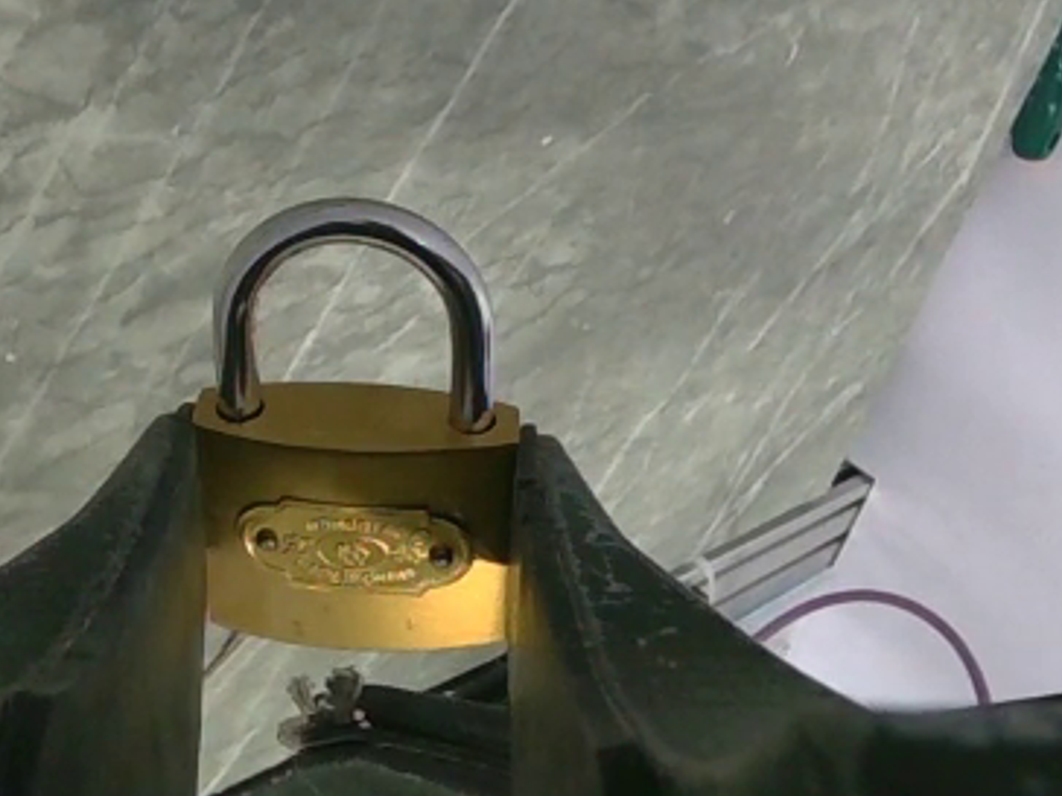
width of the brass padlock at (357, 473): 4 centimetres
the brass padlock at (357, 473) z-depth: 14 centimetres
